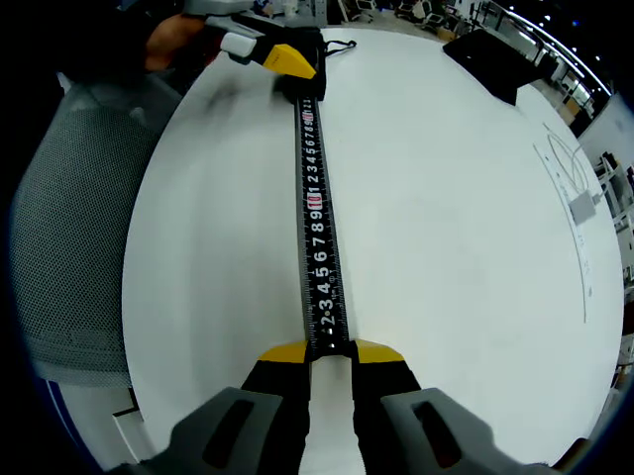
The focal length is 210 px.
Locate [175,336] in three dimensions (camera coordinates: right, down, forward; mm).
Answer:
(-121, 75, 126)

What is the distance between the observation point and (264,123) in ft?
0.614

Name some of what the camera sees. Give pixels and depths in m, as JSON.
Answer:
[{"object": "blade", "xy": [317, 228], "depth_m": 0.135}]

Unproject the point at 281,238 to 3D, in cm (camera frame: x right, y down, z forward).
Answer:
(-3.1, -0.3, 14.7)

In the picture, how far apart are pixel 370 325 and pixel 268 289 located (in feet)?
0.236

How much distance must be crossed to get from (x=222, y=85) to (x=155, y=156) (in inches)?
6.03

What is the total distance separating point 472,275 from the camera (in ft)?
0.439

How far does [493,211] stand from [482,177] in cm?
3.8

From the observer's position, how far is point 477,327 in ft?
0.398

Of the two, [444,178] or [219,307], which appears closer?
[219,307]

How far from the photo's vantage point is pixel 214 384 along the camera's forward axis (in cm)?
11.5

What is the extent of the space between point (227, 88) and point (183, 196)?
0.642ft

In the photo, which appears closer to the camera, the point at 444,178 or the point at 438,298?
the point at 438,298

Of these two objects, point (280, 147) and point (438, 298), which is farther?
point (280, 147)

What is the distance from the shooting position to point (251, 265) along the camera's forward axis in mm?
142

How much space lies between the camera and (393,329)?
0.126 m

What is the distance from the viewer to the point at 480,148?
0.571ft

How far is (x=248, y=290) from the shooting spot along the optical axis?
0.137m
